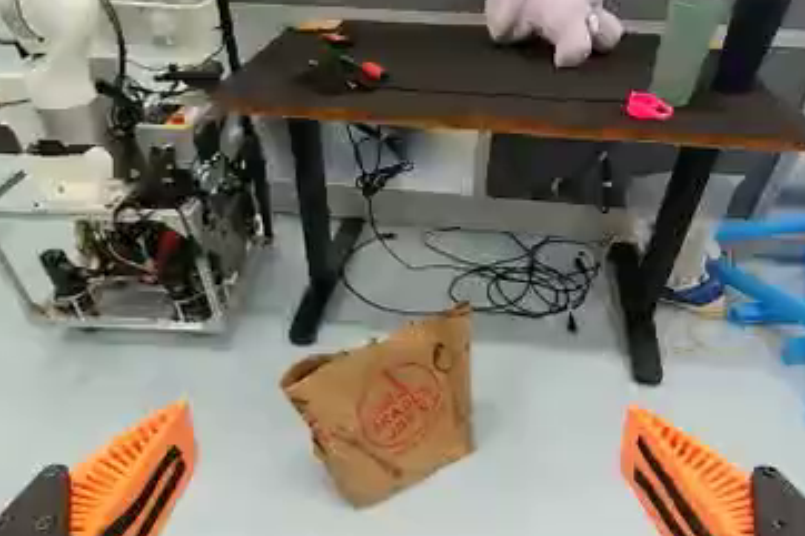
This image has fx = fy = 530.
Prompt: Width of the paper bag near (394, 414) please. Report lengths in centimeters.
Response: 33.3 cm

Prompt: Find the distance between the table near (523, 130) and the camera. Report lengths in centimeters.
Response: 94.2 cm

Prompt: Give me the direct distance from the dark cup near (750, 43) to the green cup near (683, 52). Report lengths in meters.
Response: 0.176 m

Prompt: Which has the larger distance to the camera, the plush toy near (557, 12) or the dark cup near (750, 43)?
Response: the plush toy

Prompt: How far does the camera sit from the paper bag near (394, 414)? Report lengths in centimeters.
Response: 103.4 cm

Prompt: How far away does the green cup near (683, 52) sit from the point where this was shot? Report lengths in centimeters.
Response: 90.5 cm

